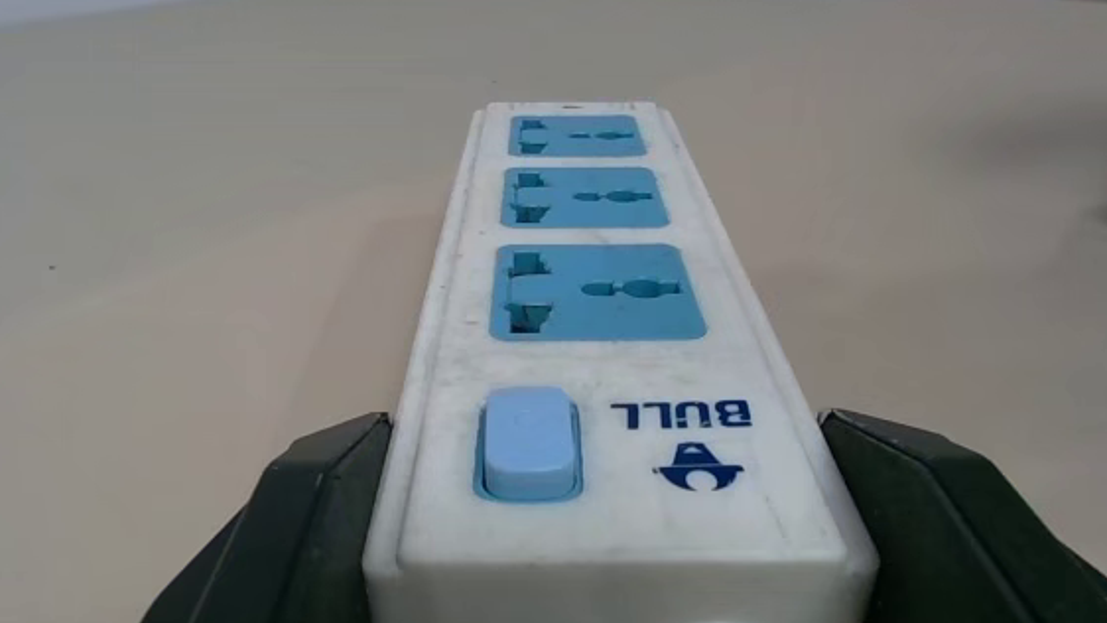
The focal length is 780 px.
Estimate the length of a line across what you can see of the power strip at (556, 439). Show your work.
True size ≈ 5.7 cm
Edges: (381, 487), (793, 375)
Apparent size = sqrt((793 - 381)^2 + (487 - 375)^2) = 427 px
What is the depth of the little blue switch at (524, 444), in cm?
9.5
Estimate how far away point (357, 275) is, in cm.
21.4
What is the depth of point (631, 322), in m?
0.120
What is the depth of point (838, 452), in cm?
9.4
